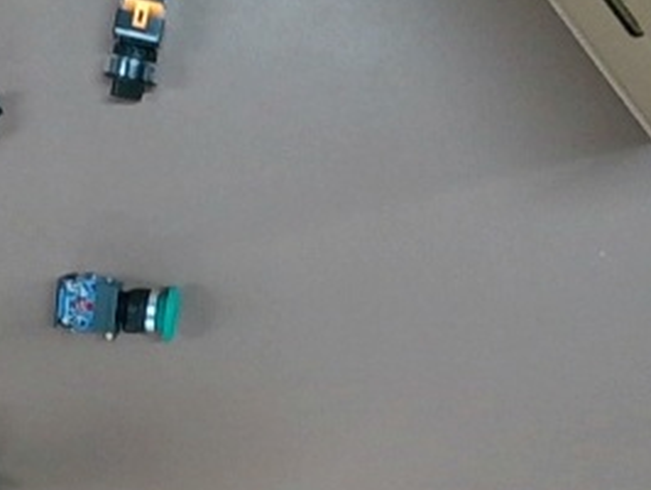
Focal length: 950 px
So how far away from us is the spot at pixel column 263, row 116 in this picture?
A. 29.8cm
B. 62.9cm
C. 14.1cm
B
So how far away from us is the spot at pixel column 490, row 131 in this picture?
A. 64.8cm
B. 33.9cm
A
So how far away from us is the spot at pixel column 620, row 356 in this picture?
A. 17.1cm
B. 34.1cm
C. 67.9cm
C
So how far away from us is the spot at pixel column 483, row 233 in this picture?
A. 65.7cm
B. 119.6cm
A
So how far away from us is the spot at pixel column 387, row 145 in this picture?
A. 64.2cm
B. 6.6cm
C. 14.1cm
D. 30.1cm
A
So how far away from us is the spot at pixel column 160, row 101 in this picture?
A. 62.0cm
B. 95.1cm
A
